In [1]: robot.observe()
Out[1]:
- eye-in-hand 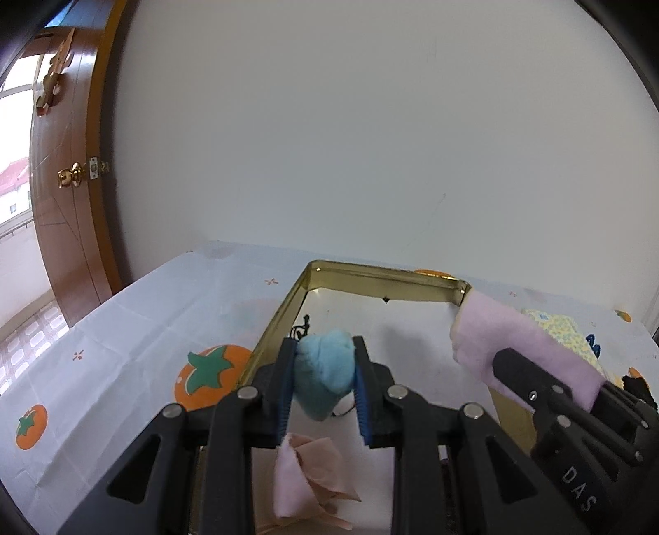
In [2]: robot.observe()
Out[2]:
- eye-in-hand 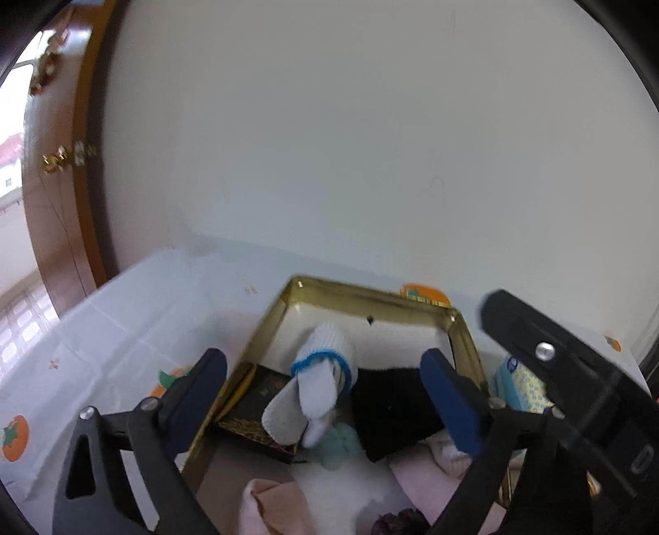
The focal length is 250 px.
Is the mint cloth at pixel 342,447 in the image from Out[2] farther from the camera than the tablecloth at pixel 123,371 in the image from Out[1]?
nope
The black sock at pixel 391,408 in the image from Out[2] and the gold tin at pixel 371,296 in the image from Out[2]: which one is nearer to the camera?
the black sock
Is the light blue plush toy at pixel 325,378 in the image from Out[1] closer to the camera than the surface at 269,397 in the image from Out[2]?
yep
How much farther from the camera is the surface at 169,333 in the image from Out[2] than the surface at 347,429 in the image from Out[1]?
8.0 cm
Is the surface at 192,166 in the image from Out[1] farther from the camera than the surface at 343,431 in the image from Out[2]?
yep
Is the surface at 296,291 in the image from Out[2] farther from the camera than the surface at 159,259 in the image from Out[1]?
nope
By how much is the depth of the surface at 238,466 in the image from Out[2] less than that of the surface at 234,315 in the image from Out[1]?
15.2 cm
